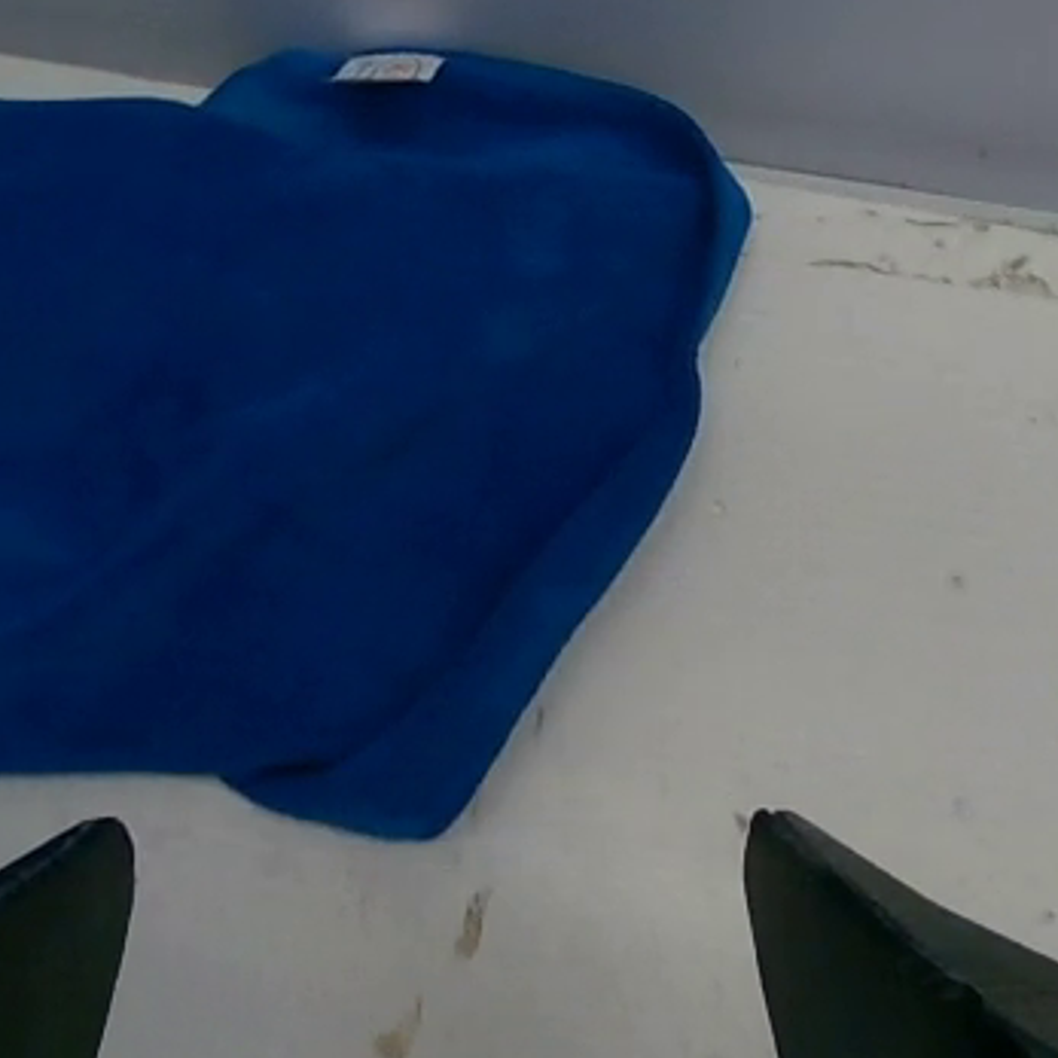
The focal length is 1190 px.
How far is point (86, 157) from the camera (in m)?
0.279
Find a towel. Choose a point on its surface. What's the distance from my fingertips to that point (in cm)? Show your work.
Where the fingertips would meet: pixel (441, 831), depth ~ 14.8 cm
Towel: pixel (132, 434), depth ~ 27.4 cm
Ahead = object depth - fingertip depth = 27.4 - 14.8 = 12.6 cm
Right of the fingertips ~ -7.9 cm
Down from the fingertips ~ -7.1 cm
Distance = sqrt(ahead**2 + right**2 + down**2) = sqrt(12.6**2 + (-7.9)**2 + (-7.1)**2) = 16.5 cm
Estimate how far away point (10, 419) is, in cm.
27.5
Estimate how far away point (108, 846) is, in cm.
13.7
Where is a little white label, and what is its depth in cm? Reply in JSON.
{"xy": [388, 68], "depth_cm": 29.4}
